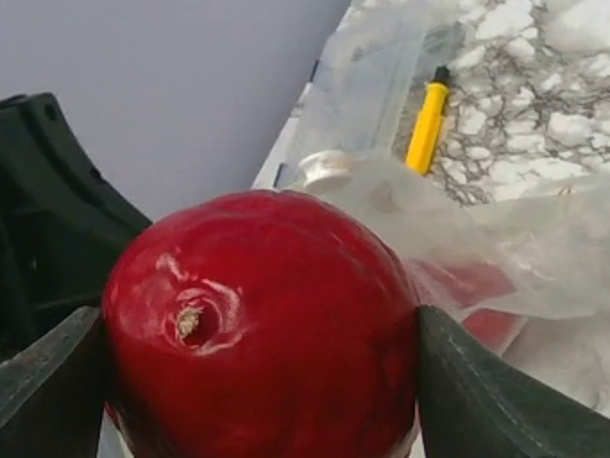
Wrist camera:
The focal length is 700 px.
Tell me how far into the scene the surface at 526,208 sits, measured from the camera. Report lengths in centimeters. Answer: The surface at 526,208 has a depth from the camera of 39.9 cm.
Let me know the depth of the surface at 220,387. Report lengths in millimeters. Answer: From the lens, the surface at 220,387 is about 117 mm away.
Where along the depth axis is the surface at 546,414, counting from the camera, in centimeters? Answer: The camera sees the surface at 546,414 at a depth of 8.7 cm.
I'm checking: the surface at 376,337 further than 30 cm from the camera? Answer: No.
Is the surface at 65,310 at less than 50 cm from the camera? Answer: Yes.
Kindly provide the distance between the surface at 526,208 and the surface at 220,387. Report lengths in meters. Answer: The vector from the surface at 526,208 to the surface at 220,387 has a length of 0.317 m.
